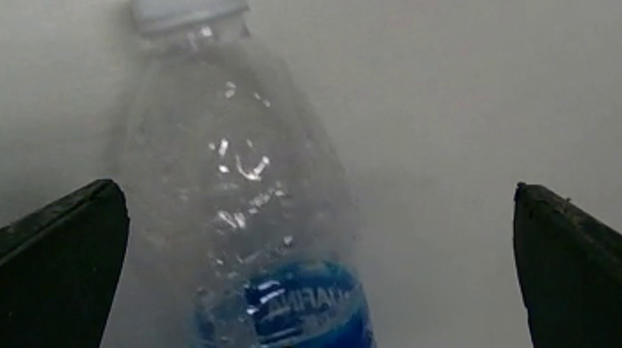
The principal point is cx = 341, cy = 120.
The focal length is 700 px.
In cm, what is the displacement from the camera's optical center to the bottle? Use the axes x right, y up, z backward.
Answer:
(-3.2, -2.9, -22.5)
